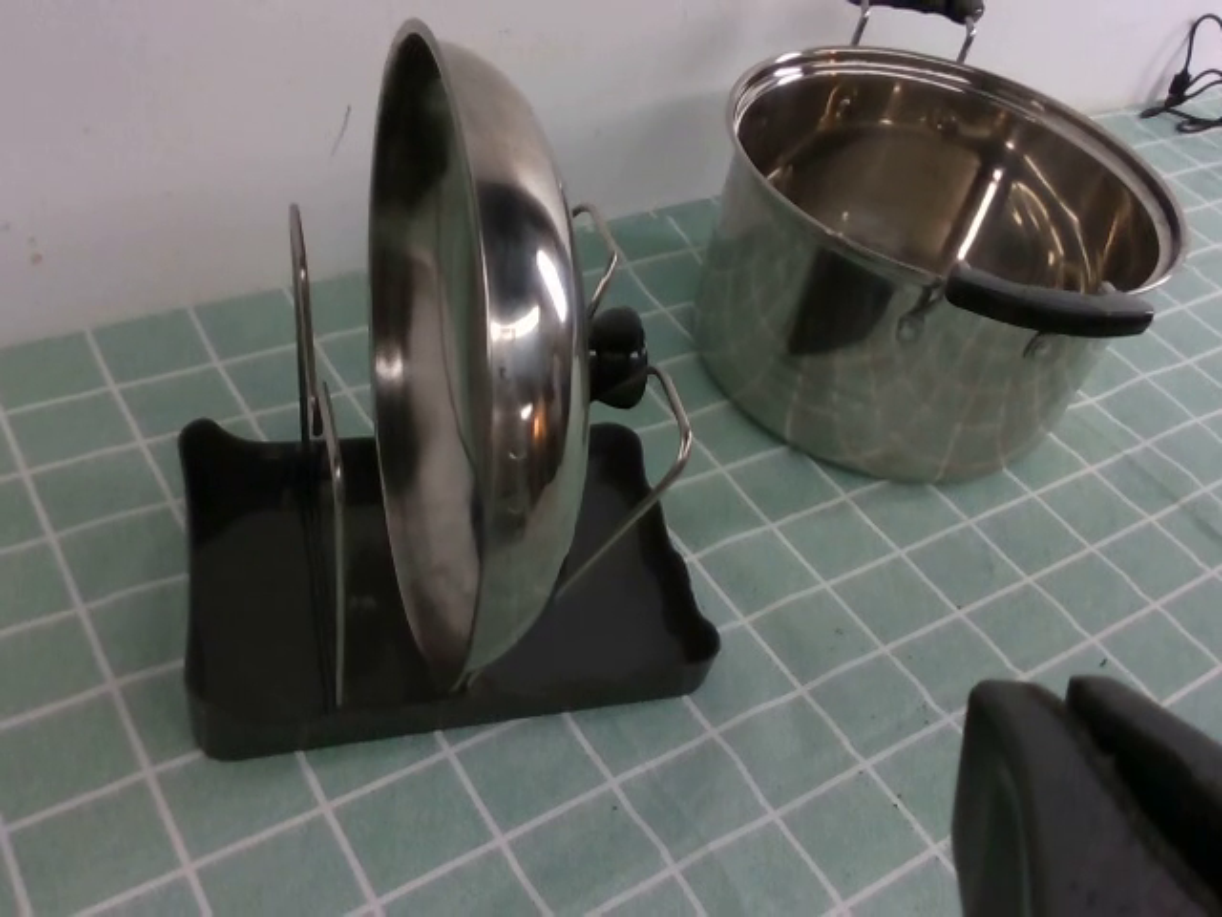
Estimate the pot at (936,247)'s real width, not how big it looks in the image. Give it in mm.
219 millimeters.

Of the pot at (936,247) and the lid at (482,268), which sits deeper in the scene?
The pot.

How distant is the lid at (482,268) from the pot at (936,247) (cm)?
45.0 centimeters.

